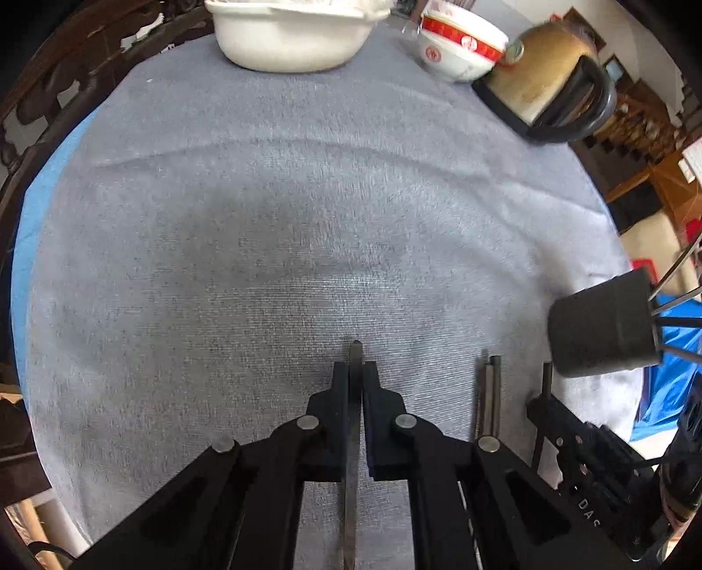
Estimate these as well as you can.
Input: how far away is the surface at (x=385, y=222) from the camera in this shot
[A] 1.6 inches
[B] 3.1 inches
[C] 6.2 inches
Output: [C]
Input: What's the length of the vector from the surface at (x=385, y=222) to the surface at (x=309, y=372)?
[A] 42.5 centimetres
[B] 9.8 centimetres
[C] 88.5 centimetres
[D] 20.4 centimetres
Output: [B]
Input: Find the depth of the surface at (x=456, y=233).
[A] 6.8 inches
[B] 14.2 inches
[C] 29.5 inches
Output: [A]
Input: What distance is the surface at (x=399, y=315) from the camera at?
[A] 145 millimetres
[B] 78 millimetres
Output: [A]
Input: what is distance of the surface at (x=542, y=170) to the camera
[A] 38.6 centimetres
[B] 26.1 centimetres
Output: [B]
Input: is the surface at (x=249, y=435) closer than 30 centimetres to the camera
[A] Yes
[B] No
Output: [A]
